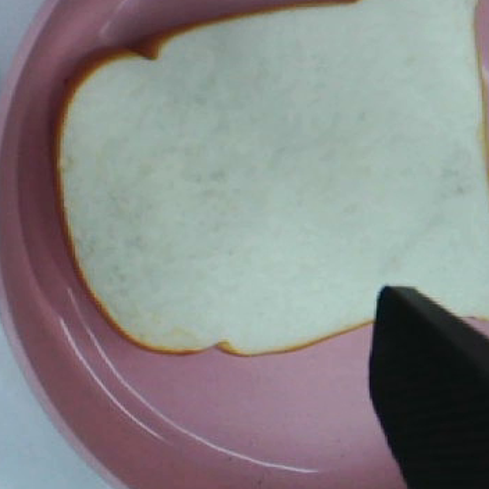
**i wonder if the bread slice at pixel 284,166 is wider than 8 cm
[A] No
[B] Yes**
[B] Yes

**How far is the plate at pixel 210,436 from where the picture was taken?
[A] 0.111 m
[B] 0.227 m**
[B] 0.227 m

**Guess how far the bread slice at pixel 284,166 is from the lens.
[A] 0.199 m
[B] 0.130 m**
[A] 0.199 m

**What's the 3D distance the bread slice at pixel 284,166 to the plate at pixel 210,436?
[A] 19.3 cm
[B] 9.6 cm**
[B] 9.6 cm

